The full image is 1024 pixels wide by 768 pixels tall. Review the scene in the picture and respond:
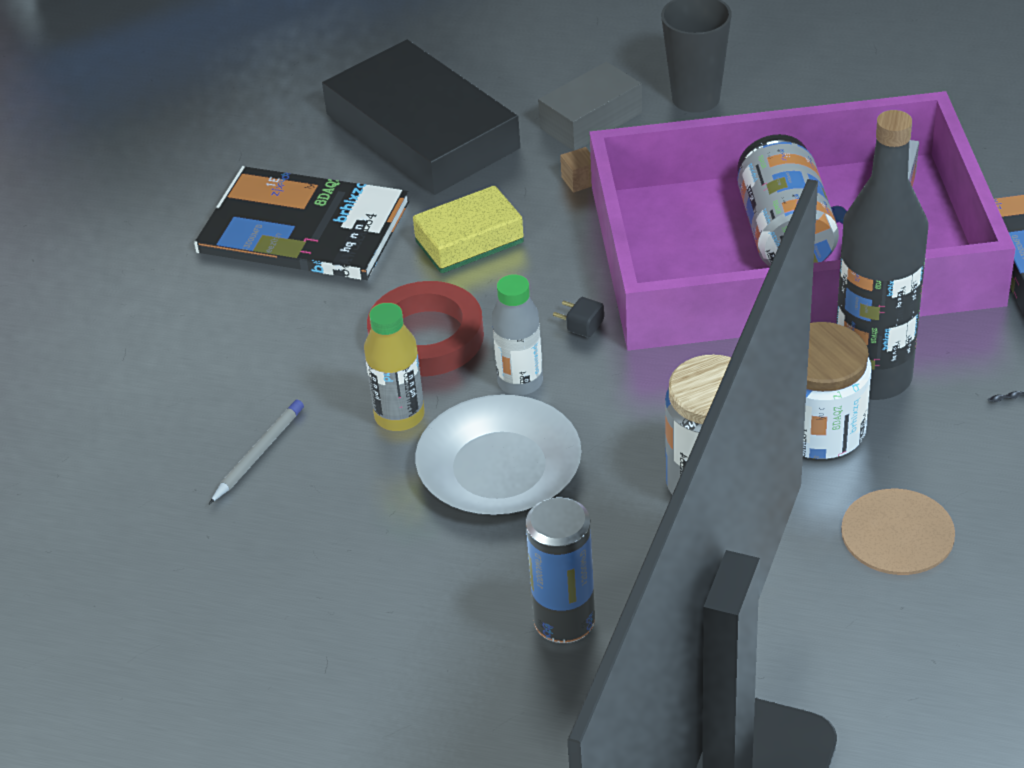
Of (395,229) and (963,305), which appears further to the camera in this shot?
(395,229)

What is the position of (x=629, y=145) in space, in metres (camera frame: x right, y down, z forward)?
(0.123, -0.251, 2.169)

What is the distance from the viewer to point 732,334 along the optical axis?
6.667ft

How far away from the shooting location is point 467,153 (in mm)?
2223

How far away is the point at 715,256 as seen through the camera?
212.1cm

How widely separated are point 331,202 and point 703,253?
402mm

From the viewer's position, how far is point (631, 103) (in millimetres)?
2288

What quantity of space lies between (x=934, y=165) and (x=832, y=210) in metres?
0.137

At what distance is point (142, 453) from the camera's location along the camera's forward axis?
196.9 cm

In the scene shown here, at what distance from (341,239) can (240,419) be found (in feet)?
0.858

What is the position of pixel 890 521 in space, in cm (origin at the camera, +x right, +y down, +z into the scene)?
(33.8, 12.3, 184.5)

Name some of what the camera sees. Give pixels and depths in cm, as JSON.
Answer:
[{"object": "can", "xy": [561, 569], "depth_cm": 170.1}]

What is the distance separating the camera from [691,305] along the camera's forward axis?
2000mm

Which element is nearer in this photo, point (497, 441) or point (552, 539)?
point (552, 539)

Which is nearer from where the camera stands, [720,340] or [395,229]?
[720,340]

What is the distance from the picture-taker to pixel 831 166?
2.216 m

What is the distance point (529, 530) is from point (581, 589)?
7.6 centimetres

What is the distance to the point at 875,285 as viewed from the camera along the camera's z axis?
1864 mm
